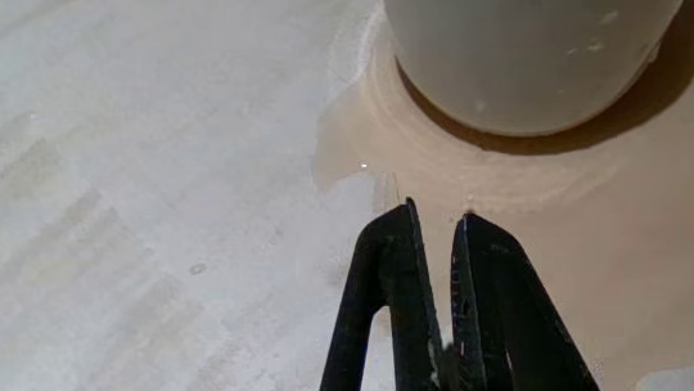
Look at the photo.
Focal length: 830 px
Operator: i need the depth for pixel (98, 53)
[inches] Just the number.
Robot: 9.6
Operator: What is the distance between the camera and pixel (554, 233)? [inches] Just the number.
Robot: 8.3
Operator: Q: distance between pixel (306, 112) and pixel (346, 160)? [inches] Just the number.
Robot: 0.7
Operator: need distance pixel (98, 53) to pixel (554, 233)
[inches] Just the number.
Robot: 5.5
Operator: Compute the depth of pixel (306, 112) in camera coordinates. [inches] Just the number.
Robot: 9.1
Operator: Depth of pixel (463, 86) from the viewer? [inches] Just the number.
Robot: 7.8
